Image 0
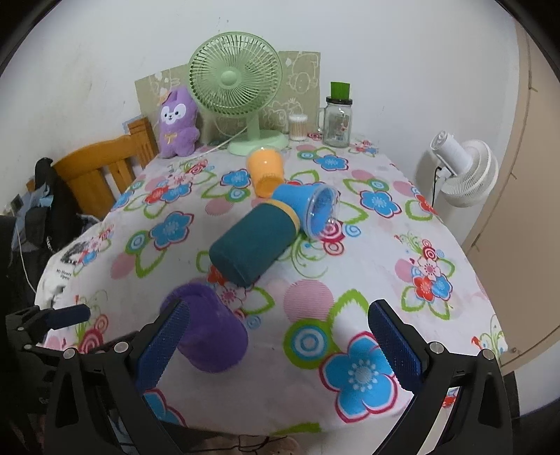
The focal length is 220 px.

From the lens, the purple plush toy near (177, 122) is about 51 centimeters away.
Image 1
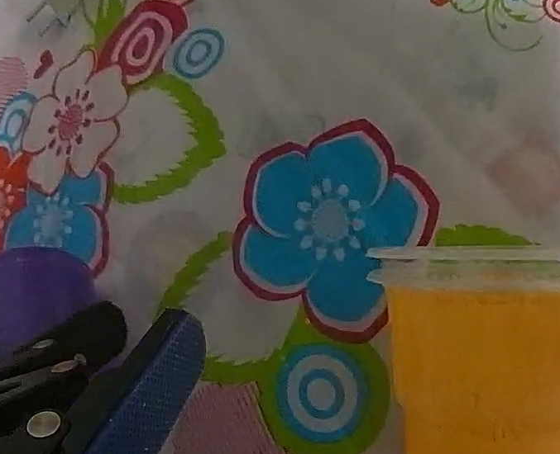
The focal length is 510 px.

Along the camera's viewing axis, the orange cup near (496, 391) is 11 centimeters out.
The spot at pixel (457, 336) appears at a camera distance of 11 centimeters.
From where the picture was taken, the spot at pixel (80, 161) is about 24 centimeters away.
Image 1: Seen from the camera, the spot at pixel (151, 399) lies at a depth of 10 centimeters.
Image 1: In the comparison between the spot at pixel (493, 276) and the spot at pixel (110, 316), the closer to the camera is the spot at pixel (493, 276).
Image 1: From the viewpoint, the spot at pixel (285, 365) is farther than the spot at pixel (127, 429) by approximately 10 centimeters.
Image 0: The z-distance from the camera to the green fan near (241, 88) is 37 centimeters.
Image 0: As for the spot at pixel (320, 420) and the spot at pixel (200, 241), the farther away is the spot at pixel (200, 241).
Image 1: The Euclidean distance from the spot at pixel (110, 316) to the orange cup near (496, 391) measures 13 centimeters.
